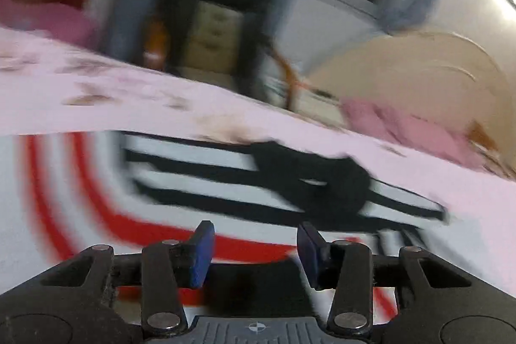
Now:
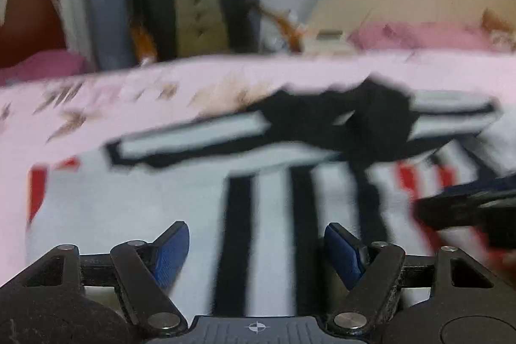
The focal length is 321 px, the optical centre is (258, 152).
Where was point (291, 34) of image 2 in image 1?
[291, 83]
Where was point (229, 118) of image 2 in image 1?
[225, 150]
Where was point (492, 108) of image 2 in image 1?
[441, 215]
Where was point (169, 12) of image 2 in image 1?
[190, 19]
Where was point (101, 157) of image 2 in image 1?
[111, 141]
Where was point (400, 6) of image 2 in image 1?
[399, 92]
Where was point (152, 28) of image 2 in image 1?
[169, 27]
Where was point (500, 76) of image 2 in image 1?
[462, 190]
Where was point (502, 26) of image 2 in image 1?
[485, 141]
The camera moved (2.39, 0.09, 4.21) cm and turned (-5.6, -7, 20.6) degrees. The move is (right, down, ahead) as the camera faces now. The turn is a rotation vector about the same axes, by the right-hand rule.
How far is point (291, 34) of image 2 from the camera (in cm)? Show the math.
Match in image 1: (291, 83)
Lens distortion: too large to triangulate
Depth by eye ≈ 104.8 cm
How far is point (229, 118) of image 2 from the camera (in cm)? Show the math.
Match in image 1: (225, 150)
Lens distortion: small
Without the rotation = (225, 150) rotated by (5.6, 7, -20.6) degrees = (259, 124)
Parallax in x = 259 − 229 = 30 px
Pixels from centre = 259 − 258 = 1 px
Depth = (focal length × move right − pixels from centre × move ahead) ÷ parallax = (321 × 2.39 − 1 × 4.21) ÷ 30 = (767.19 − 4.21) ÷ 30 = 762.98 ÷ 30 = 25.4 cm
